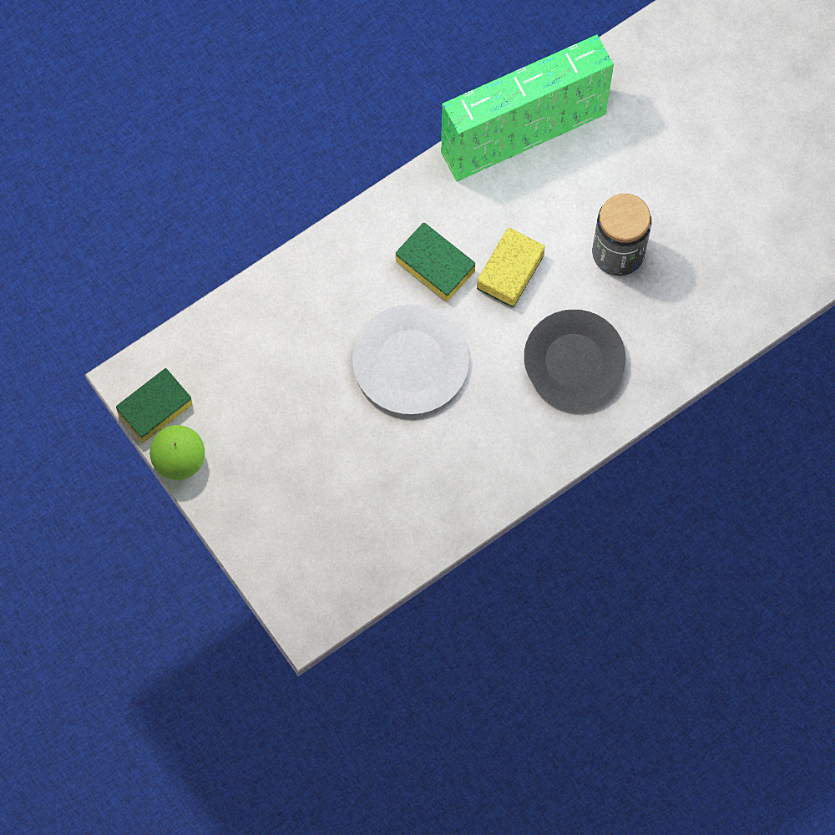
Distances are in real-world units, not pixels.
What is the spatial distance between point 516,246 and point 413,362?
0.240 meters

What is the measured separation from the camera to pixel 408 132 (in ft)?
17.271

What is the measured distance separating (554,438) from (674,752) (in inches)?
37.48

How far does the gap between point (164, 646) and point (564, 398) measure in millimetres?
1126

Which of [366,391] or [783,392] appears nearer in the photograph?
[366,391]

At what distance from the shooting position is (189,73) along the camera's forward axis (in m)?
5.302

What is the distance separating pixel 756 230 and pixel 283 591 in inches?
36.64

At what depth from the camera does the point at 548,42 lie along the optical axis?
17.469 ft

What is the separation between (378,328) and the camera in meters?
4.209

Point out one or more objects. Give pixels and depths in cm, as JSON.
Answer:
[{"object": "sponge", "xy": [435, 261], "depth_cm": 421.9}]

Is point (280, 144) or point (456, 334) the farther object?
point (280, 144)

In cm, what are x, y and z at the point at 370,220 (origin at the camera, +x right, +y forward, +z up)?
(-7.4, 427.7, 30.8)

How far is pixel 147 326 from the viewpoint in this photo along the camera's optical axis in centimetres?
513.9

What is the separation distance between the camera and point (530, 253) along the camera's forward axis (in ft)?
13.839

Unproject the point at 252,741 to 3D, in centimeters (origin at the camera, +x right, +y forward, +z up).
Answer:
(-29.4, 489.4, -57.9)

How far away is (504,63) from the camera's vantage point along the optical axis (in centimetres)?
531.0

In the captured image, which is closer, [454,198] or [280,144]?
[454,198]

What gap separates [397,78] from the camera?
5.300m
